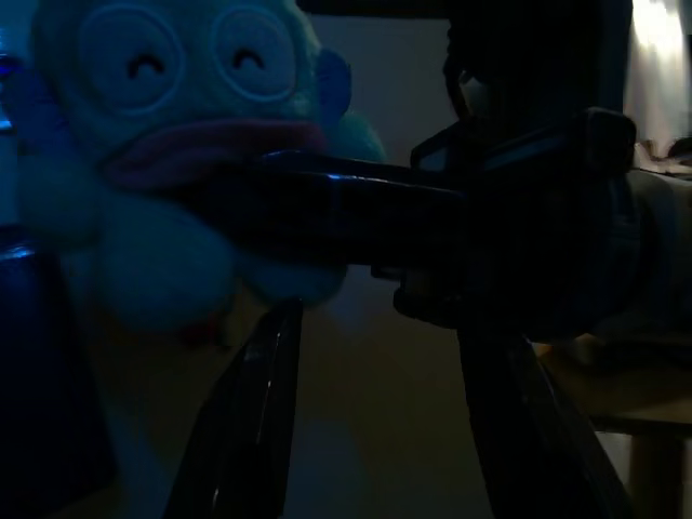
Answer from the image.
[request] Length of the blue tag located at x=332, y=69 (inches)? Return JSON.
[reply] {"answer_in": 0.8}
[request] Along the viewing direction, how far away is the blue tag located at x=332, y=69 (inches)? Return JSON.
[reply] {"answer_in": 4.9}
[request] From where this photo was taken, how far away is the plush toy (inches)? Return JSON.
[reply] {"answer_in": 4.1}
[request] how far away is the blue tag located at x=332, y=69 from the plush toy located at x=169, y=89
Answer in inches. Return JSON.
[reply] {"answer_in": 1.7}
